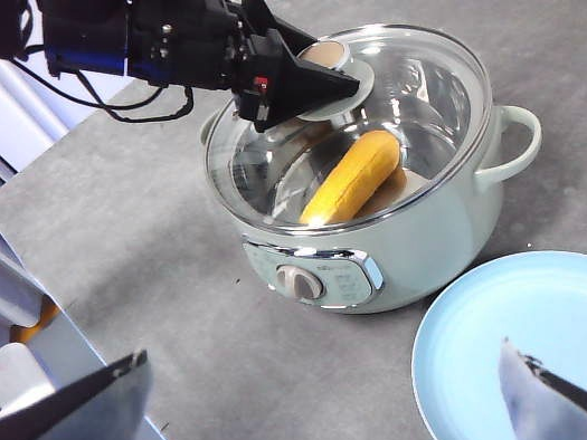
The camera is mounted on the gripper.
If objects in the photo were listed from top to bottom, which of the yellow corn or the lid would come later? the yellow corn
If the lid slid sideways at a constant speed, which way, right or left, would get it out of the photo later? left
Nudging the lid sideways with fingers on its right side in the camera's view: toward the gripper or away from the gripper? toward the gripper
